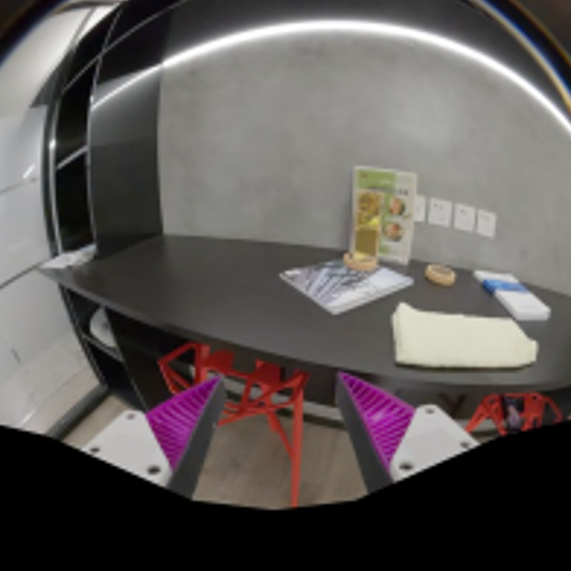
Work out whether the folded cream towel near (461,333) or the magazine near (342,284) is the more distant one. Answer in JSON.
=> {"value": "magazine"}
Could you work out the distance between point (429,281) and the folded cream towel near (461,333), in mm? Answer in JSON.
=> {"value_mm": 288}
how far between the dark table near (225,281) and point (266,453)
Use mm. Answer in JSON.
=> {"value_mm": 988}
Checking: how far is the magazine near (342,284) from point (286,240), in mm? Answer in JSON.
=> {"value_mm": 414}
what is distance of point (319,187) to the camera
Use mm. Answer in JSON.
=> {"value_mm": 863}
From the camera, how far is the dark table near (225,281), in mm? Answer in JSON.
=> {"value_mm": 668}
What distance is there between point (444,368) and point (319,187), in mm? Answer in JSON.
=> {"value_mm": 722}
